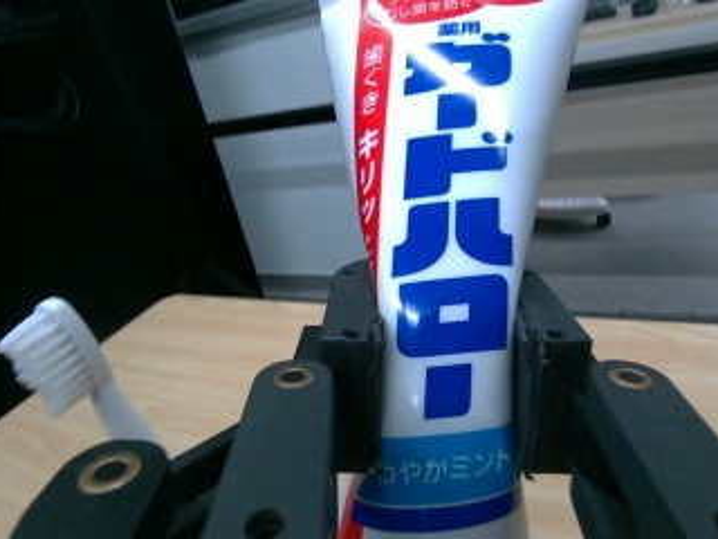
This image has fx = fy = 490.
How much deeper does the spot at column 631, row 50 sit in the image than the spot at column 521, row 120? No need to be exact.
Answer:
Roughly 870 mm.
Estimate, in the real 3D scene, the distance from the spot at column 665, row 214 to the spot at column 521, row 120. No need to be exact.
Answer:
Roughly 1957 mm.
How far off is the spot at column 25, row 46 from whoever took this picture? No need to be exact.
Answer:
Roughly 1239 mm.
Distance from the spot at column 400, row 257 to the spot at column 167, row 439? No need to be exact.
Answer:
Roughly 398 mm.
Work out how much farther the spot at column 595, row 106 lies from the camera than the spot at column 400, row 257 does. No need to be exact.
Answer:
Roughly 1069 mm.
